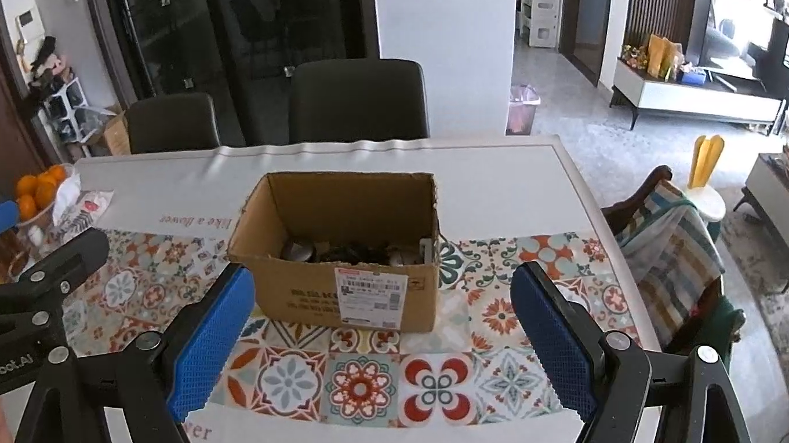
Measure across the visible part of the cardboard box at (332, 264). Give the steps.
Real span ≈ 20.0 cm
Opposite edges: (331, 326), (334, 172)
Apparent span = √((334 − 331)² + (326 − 172)²) = 154 px
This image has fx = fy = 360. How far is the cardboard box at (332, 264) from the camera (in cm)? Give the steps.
Distance = focal length × real span ÷ apparent span = 360 × 20.0 ÷ 154 = 46.8 cm
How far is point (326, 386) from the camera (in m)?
0.379
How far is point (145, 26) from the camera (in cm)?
159.0
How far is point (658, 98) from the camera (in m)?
1.862
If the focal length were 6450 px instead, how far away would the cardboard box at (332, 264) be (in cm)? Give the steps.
Distance = focal length × real span ÷ apparent span = 6450 × 20.0 ÷ 154 = 837.7 cm
